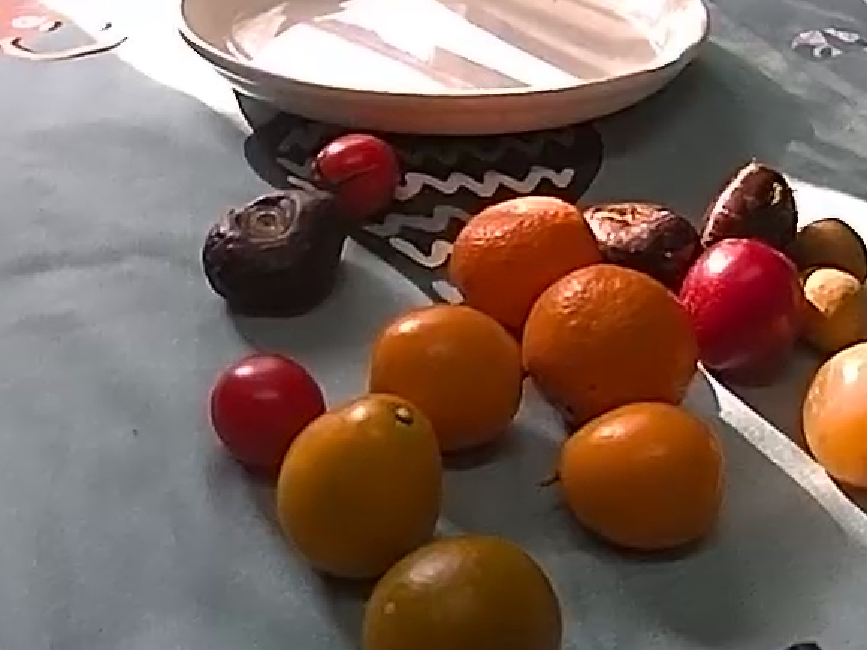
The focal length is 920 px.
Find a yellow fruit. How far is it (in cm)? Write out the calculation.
Position in the image: (363, 468)
Endpoints: (289, 540), (433, 433)
Size in pixels = √((433 - 289)² + (540 - 433)²) = 179 px
Real size ≈ 4.0 cm
Depth = focal length · real size / size in pixels = 920 · 4.0 / 179 = 20.6 cm
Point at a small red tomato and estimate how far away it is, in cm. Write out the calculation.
Position in the image: (263, 401)
Endpoints: (226, 449), (297, 362)
Size in pixels = √((297 - 226)² + (449 - 362)²) = 112 px
Real size ≈ 2.9 cm
Depth = focal length · real size / size in pixels = 920 · 2.9 / 112 = 23.8 cm
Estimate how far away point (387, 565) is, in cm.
20.3
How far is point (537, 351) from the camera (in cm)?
23.1
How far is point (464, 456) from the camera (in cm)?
24.0
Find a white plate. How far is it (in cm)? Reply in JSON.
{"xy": [380, 23], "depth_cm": 44.7}
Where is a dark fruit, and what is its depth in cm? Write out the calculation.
Position in the image: (272, 251)
Endpoints: (202, 252), (340, 252)
Size in pixels = 340 - 202 = 138 px
Real size ≈ 4.3 cm
Depth = focal length · real size / size in pixels = 920 · 4.3 / 138 = 28.7 cm
